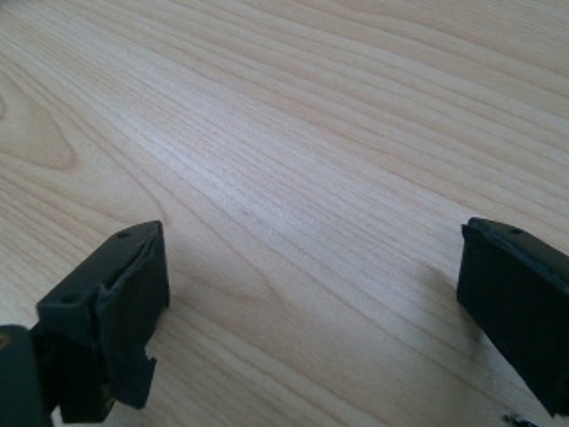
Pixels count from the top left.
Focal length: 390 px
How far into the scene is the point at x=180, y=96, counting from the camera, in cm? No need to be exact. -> 15 cm
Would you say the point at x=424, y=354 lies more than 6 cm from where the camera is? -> yes
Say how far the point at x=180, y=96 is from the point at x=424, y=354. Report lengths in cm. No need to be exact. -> 12 cm
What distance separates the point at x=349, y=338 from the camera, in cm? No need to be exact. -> 11 cm
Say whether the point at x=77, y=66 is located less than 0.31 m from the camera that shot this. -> yes
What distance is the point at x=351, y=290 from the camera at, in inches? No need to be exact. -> 5 in
